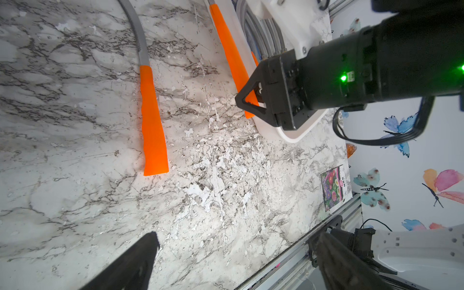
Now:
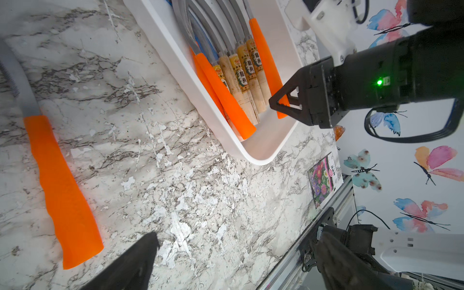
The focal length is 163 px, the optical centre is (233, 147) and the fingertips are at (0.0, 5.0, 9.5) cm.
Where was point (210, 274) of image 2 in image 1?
[233, 231]
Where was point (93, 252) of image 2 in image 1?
[162, 170]
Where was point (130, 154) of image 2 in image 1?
[193, 111]
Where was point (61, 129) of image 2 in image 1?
[156, 80]
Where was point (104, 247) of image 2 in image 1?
[168, 171]
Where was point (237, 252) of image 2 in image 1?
[256, 221]
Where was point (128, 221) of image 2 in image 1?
[184, 161]
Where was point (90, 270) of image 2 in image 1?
[155, 187]
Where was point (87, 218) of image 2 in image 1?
[163, 147]
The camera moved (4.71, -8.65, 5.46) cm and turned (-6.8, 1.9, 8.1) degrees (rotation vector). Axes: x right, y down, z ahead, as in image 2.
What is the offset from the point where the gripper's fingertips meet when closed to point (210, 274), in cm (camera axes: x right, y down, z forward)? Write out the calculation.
Same point in image 1: (233, 231)
Lens distortion: small
Without the rotation = (233, 231) rotated by (6.8, -1.9, -8.1) degrees = (238, 207)
Disparity in y = 207 − 274 = -67 px
Pixels from centre = 207 − 147 = 60 px
Depth = (focal length × move down − pixels from centre × move ahead) ÷ disparity = (163 × (-8.65) − 60 × 5.46) ÷ (-67) = (-1409.95 − 327.6) ÷ (-67) = -1737.55 ÷ (-67) = 25.9 cm
Right of the camera ≈ -3.8 cm
Down from the camera ≈ 18.9 cm
From the fingertips = (right, down, depth) − fingertips = (-3.8, 18.9, 25.9) − (0.0, 5.0, 9.5) = (-3.8, 13.9, 16.4) cm
Between the fingers? no
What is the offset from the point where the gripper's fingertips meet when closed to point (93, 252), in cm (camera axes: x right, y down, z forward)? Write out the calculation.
Same point in image 1: (162, 170)
Lens distortion: small
Without the rotation = (162, 170) rotated by (6.8, -1.9, -8.1) degrees = (159, 161)
Disparity in y = 161 − 252 = -91 px
Pixels from centre = 161 − 147 = 14 px
Depth = (focal length × move down − pixels from centre × move ahead) ÷ disparity = (163 × (-8.65) − 14 × 5.46) ÷ (-91) = (-1409.95 − 76.44) ÷ (-91) = -1486.39 ÷ (-91) = 16.3 cm
Right of the camera ≈ -14.2 cm
Down from the camera ≈ 9.8 cm
From the fingertips = (right, down, depth) − fingertips = (-14.2, 9.8, 16.3) − (0.0, 5.0, 9.5) = (-14.2, 4.8, 6.8) cm
Between the fingers? no
